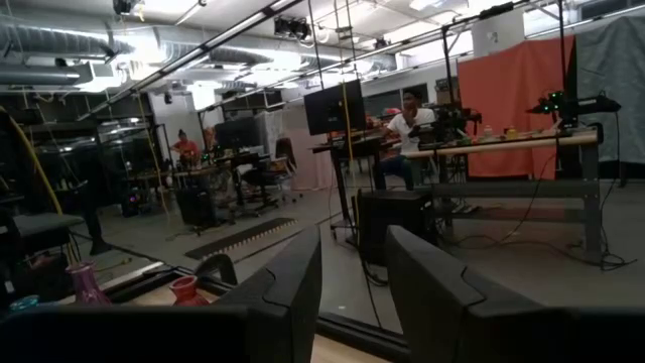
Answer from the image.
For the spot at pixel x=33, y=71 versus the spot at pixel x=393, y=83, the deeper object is the spot at pixel x=393, y=83.
